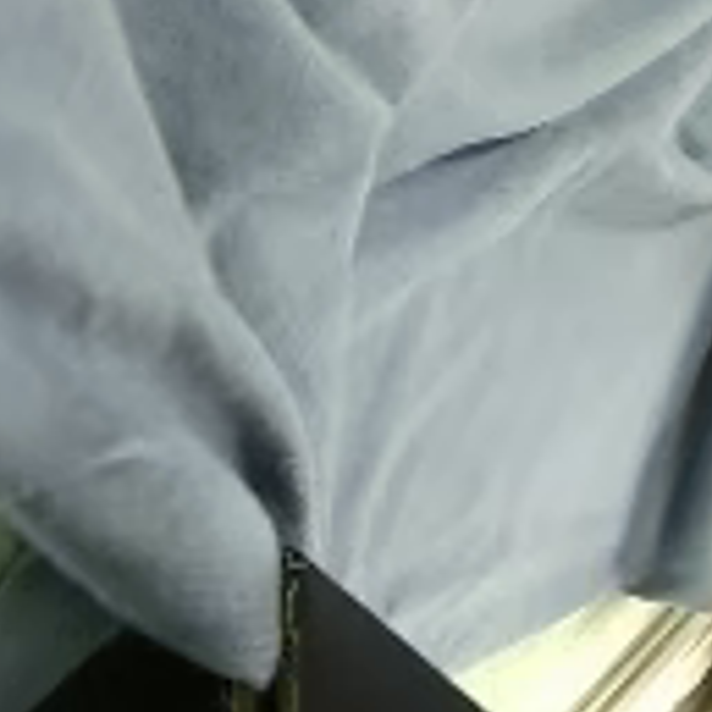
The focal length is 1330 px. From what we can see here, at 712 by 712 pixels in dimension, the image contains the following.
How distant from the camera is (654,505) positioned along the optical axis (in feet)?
1.432

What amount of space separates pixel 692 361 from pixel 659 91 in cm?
12.8

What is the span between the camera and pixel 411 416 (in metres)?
0.296

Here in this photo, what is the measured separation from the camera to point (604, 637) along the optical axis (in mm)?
479

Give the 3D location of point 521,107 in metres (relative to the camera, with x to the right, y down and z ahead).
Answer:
(0.032, -0.048, 0.262)

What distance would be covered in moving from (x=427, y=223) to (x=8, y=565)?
4.24 inches

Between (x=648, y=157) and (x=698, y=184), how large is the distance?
3.9 centimetres

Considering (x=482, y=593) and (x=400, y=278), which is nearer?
(x=400, y=278)

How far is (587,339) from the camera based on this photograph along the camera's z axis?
353 millimetres

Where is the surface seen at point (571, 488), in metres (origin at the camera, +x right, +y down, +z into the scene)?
(0.061, 0.038, 0.382)

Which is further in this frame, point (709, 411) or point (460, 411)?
point (709, 411)

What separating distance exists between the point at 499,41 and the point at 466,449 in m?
0.111

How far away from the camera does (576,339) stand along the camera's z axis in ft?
1.144

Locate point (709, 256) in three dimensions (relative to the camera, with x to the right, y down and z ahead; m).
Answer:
(0.102, -0.029, 0.390)

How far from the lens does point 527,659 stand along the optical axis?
426 millimetres

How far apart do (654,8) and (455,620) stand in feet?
0.537

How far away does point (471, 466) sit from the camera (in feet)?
1.090

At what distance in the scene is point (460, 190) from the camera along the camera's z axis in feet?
0.883

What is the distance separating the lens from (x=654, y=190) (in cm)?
32.9

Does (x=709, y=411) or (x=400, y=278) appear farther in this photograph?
(x=709, y=411)
